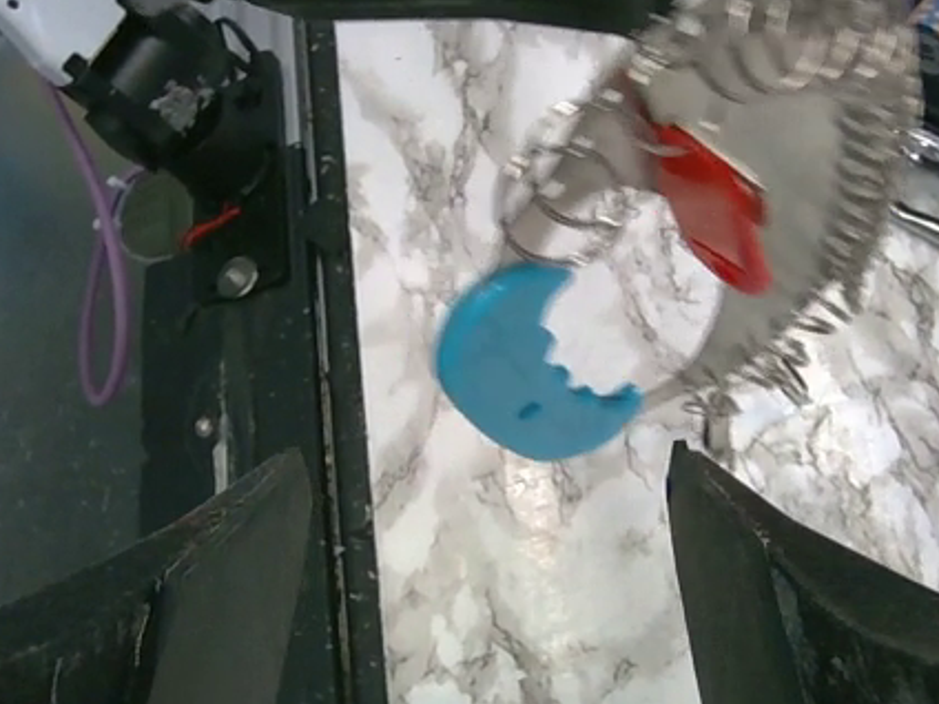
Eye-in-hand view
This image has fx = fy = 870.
If the photo is trimmed a little at a time from the top, which of the blue key @ (x=499, y=379) or the red key @ (x=720, y=209) gets cut off first?
the red key

Which side should I shove the red key @ (x=720, y=209) from, right or left, so it slides out of the frame across the closer side edge?
left

Suppose the frame gets spun around a half turn. Would the blue key @ (x=499, y=379) then be to the right or left of the red key @ (x=720, y=209)?
right

